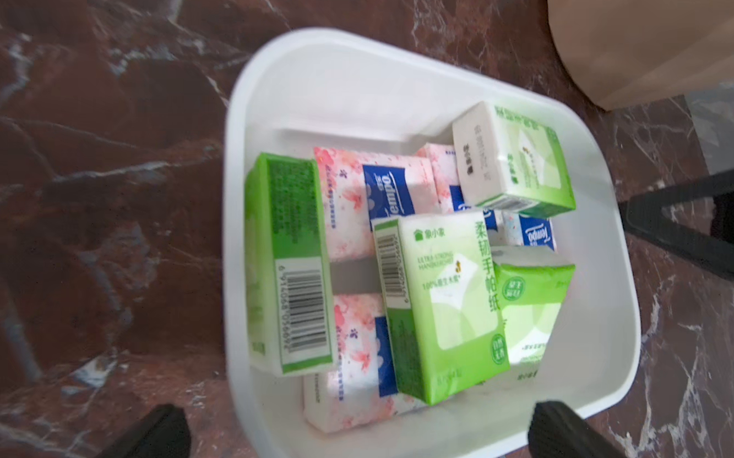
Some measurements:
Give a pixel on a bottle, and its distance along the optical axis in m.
This image doesn't seem to have a bottle in it.

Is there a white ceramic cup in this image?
no

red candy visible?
no

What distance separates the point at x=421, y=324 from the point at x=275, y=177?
0.08m

